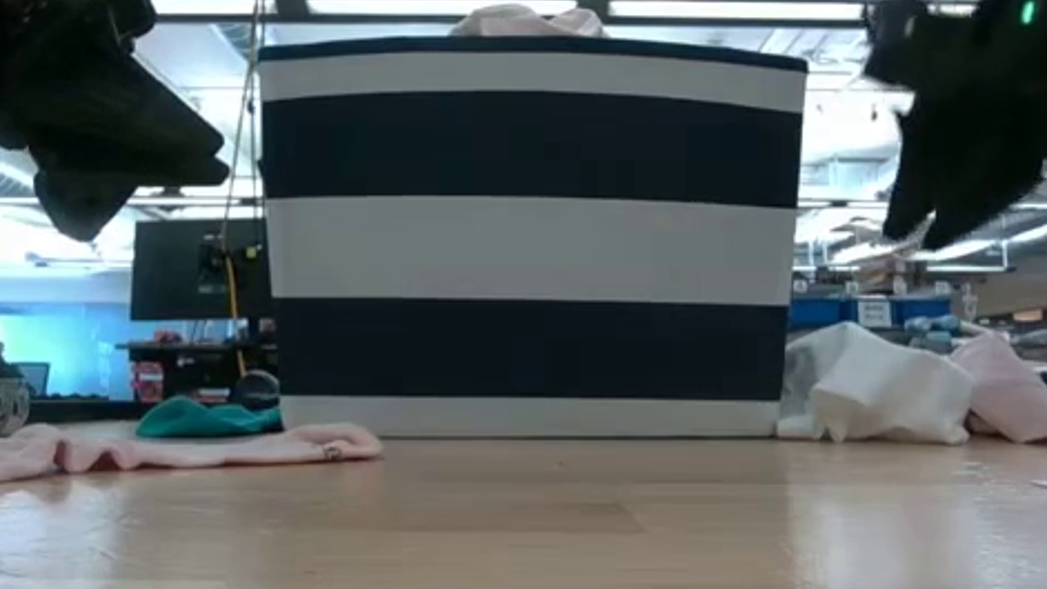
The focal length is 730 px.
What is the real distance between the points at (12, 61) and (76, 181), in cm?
7.3
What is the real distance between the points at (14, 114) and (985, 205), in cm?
53.1
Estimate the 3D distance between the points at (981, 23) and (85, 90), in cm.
45.7
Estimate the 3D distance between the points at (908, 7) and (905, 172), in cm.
9.5
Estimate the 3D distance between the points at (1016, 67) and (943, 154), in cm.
5.4
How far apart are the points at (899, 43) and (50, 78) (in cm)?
39.6
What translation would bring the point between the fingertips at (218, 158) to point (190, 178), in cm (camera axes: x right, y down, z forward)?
-1.6, 0.8, 0.7
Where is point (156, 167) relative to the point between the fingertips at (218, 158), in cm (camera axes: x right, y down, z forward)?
-3.1, 0.3, 0.5
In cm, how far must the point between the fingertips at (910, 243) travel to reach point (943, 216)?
3.2
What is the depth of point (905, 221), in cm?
42.2
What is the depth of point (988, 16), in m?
0.406
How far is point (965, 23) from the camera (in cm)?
40.7
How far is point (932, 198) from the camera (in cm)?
40.7
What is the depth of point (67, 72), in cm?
30.7
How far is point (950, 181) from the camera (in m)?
0.396
